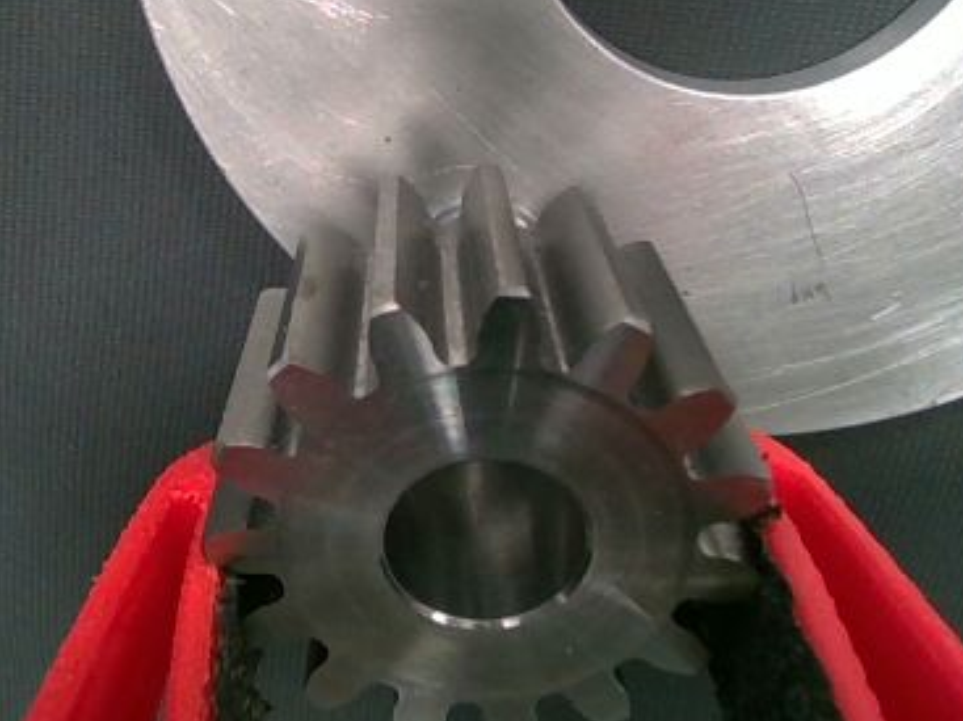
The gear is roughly 4 centimeters across.
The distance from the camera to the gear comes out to 7 centimeters.
